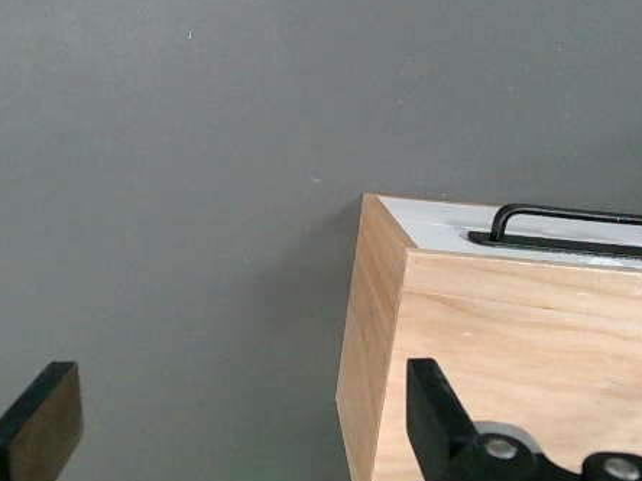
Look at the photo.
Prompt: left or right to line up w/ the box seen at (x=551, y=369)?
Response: Should be right.

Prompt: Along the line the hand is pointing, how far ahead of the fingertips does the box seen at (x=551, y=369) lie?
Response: About 265 millimetres, forward only.

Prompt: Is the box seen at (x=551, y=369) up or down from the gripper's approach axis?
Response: Go down.

